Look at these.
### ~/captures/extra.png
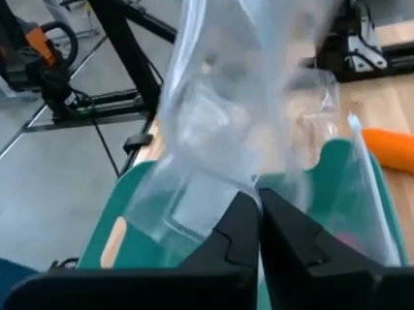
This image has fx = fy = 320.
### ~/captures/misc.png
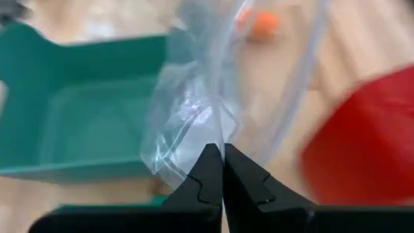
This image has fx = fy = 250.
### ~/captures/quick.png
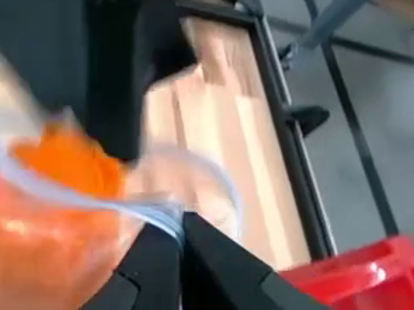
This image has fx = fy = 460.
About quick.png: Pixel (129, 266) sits 2.9 inches from the camera.
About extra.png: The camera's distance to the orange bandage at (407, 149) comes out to 14.2 inches.
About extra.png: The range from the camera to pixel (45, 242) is 65.3 inches.
